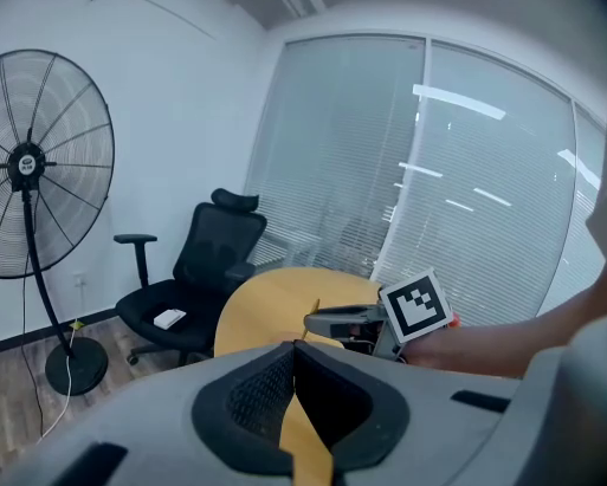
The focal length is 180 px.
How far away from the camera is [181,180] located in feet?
3.273

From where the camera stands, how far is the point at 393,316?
184 millimetres

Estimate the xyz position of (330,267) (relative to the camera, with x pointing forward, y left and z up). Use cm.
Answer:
(111.8, -17.3, -15.6)

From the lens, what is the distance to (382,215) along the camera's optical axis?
964 millimetres

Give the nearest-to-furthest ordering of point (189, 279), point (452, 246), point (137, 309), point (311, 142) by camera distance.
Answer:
point (137, 309)
point (452, 246)
point (189, 279)
point (311, 142)

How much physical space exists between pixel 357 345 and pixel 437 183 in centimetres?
98.1

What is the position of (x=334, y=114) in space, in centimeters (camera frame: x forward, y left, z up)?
(100.5, -20.7, 81.5)

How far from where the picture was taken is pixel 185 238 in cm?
113.3

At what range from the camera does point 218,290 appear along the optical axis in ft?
3.134

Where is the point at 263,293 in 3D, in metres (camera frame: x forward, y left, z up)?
(0.545, 0.127, -0.163)

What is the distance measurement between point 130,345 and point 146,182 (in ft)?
3.387

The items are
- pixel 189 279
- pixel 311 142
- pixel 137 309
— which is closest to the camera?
pixel 137 309

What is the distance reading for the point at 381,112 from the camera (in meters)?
0.895

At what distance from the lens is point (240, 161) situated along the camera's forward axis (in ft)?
4.197

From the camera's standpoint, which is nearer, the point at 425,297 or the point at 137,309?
the point at 425,297

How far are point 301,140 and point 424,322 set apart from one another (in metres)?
1.225

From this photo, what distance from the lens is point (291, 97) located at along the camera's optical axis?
1.098m

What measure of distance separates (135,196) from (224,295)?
819 millimetres

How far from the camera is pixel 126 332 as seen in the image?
769 millimetres

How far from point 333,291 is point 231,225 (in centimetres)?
76.1

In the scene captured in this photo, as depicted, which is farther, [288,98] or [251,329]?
[288,98]

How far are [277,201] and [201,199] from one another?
21.60 inches
